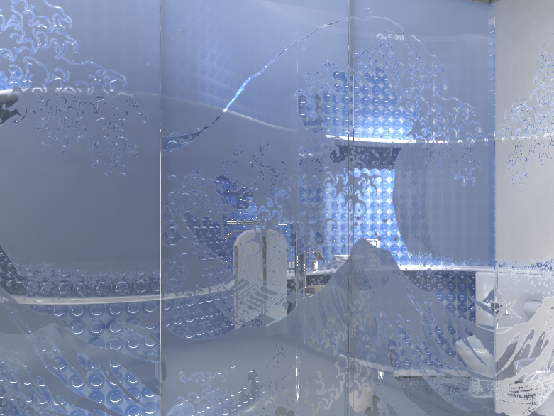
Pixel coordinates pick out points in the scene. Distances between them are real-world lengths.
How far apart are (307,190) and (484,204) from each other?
48.3 inches

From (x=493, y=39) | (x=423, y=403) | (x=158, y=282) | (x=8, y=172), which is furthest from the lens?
(x=493, y=39)

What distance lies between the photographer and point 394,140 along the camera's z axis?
3.64 metres

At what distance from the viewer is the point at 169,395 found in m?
3.11

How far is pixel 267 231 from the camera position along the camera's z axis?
132 inches

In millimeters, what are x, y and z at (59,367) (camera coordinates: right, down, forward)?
(-1005, 739, 2935)

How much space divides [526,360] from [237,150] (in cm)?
208

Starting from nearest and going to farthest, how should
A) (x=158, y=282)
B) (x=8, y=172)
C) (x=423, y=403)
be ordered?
(x=8, y=172) < (x=158, y=282) < (x=423, y=403)

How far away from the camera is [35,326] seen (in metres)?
2.90

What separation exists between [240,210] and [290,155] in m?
0.41

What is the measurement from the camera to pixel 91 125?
9.89 feet

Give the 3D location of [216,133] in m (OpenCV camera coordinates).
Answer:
(-0.31, -0.38, 3.24)

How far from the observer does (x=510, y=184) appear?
3772mm

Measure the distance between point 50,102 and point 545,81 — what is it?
2.64m

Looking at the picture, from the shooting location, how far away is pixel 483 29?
3925 mm

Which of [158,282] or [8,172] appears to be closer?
[8,172]

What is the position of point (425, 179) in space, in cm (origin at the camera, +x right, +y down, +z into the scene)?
(88, -17, 373)

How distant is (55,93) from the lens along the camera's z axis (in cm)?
295

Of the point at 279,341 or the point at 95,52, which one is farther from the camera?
the point at 279,341

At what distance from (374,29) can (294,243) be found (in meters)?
1.31

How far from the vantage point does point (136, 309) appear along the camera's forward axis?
308 centimetres

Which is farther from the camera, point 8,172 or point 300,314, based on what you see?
point 300,314

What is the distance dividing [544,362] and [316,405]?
1.32m
